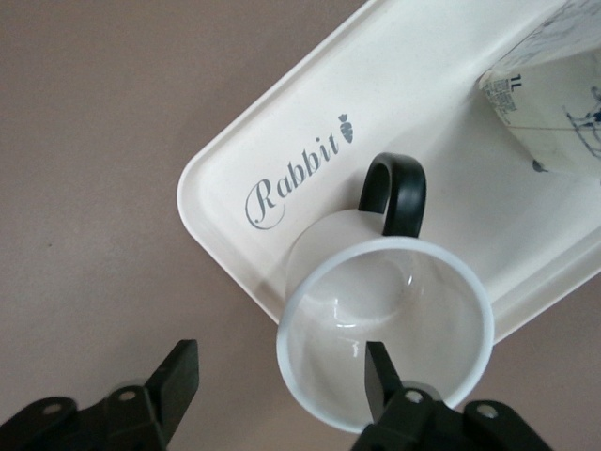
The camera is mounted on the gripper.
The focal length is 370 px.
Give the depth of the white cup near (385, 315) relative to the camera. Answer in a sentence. The range from the camera to the white cup near (385, 315) is 24.8 centimetres.
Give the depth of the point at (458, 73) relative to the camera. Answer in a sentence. The range from the camera to the point at (458, 73) is 21.1 centimetres.
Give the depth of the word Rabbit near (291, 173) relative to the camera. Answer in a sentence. The range from the camera to the word Rabbit near (291, 173) is 22.2 centimetres.
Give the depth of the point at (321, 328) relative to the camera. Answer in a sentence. The range from the camera to the point at (321, 328) is 24.1 centimetres.
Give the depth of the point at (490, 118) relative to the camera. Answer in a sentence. The range from the camera to the point at (490, 118) is 21.8 centimetres.
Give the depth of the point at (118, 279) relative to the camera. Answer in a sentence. The range from the camera to the point at (118, 279) is 23.9 centimetres.
